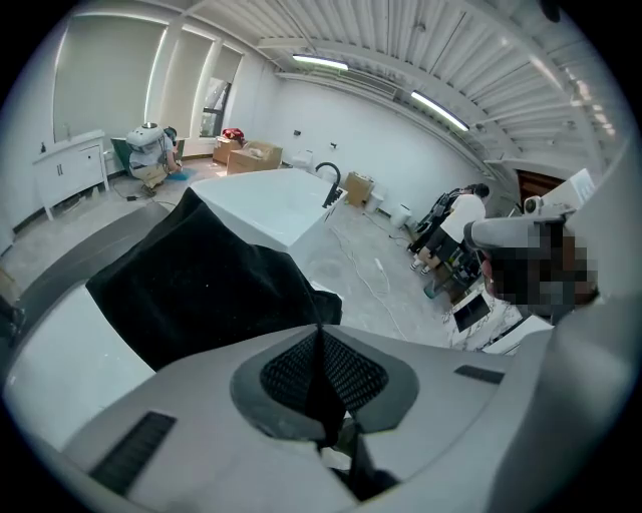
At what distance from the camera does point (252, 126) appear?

3.24 meters

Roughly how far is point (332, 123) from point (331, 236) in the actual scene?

3.39 meters

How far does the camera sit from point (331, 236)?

2.09 meters

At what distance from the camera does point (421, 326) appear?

1.37 meters

